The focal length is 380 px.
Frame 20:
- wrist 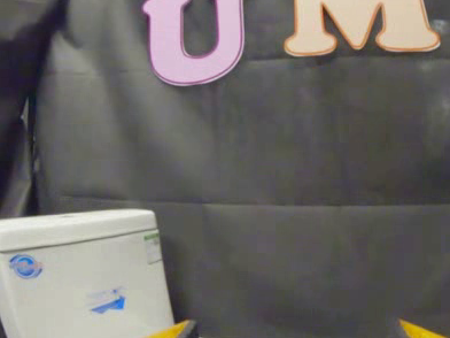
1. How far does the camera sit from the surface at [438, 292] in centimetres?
68.0 cm
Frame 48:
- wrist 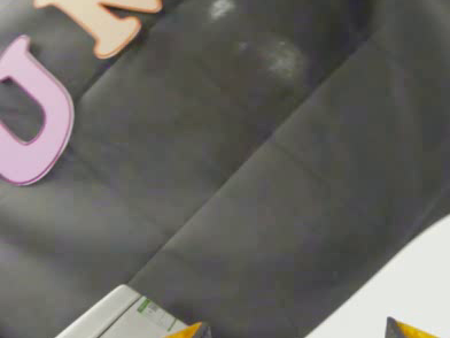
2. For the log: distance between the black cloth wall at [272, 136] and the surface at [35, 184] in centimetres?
50.0 cm
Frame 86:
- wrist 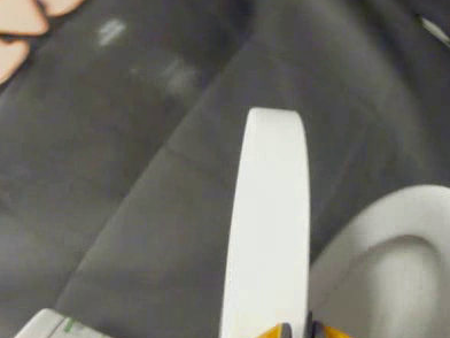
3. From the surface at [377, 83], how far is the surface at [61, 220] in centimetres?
75.7 cm
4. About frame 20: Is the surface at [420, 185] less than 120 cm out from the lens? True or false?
true
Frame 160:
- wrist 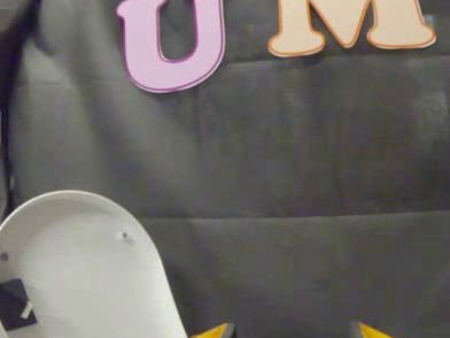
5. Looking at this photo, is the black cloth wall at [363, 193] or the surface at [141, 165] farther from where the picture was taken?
the surface at [141, 165]
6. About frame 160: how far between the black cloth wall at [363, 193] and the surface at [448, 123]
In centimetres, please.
22.6 cm
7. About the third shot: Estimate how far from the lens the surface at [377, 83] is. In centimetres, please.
81.5 cm
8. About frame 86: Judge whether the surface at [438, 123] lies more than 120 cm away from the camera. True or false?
false
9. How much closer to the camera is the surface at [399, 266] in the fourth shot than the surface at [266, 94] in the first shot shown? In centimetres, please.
13.1 cm
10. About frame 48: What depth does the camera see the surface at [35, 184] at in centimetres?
72.1 cm
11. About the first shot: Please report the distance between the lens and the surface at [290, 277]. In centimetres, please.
78.2 cm
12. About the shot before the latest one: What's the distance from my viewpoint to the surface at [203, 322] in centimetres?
65.8 cm
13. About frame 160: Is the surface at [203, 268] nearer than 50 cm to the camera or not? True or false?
false
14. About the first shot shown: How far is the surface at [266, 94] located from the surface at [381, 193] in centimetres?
34.1 cm
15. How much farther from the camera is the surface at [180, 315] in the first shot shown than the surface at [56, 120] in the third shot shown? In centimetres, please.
21.4 cm
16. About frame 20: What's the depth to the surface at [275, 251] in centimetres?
79.1 cm
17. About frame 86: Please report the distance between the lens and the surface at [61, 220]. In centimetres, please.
64.1 cm
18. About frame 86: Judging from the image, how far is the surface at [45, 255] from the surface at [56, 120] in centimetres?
28.0 cm
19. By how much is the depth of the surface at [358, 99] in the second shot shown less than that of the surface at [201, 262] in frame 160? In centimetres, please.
10.2 cm
